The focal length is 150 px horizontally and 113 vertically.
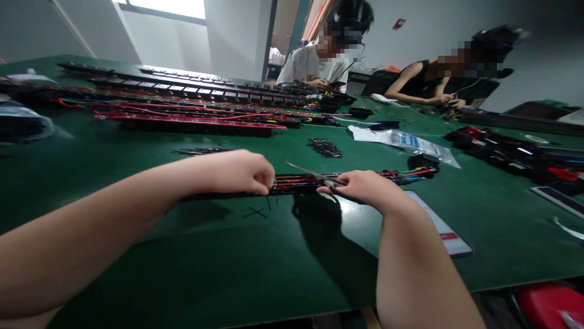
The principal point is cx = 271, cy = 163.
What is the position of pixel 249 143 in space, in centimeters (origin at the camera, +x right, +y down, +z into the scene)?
(-6.5, -8.1, 44.2)

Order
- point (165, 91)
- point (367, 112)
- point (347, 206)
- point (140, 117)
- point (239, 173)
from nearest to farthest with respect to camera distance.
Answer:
point (239, 173), point (347, 206), point (140, 117), point (165, 91), point (367, 112)

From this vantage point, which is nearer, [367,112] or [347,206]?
[347,206]

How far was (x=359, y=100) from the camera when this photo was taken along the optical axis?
1.061 meters

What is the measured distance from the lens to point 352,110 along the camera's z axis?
0.713 m

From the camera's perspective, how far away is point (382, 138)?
0.577 meters

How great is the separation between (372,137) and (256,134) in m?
0.461

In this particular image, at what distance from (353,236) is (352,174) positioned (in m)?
0.152

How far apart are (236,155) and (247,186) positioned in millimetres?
49

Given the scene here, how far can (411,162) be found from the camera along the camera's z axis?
471 mm

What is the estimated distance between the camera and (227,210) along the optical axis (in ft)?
0.882

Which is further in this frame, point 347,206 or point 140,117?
point 140,117

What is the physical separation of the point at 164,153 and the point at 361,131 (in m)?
0.690

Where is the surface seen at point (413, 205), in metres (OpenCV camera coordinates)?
(0.184, 0.071, 0.189)

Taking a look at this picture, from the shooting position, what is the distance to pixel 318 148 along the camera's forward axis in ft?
1.520

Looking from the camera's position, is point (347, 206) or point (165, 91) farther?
point (165, 91)

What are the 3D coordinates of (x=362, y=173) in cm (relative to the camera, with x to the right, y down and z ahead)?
(15.6, 2.2, 24.8)

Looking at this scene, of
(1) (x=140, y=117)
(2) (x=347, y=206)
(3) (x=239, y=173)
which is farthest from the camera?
(1) (x=140, y=117)

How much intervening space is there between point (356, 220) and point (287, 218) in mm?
139

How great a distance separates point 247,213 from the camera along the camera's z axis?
268mm

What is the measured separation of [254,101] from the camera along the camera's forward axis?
2.142ft

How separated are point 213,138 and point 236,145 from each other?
3.19 inches

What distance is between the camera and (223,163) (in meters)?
0.147
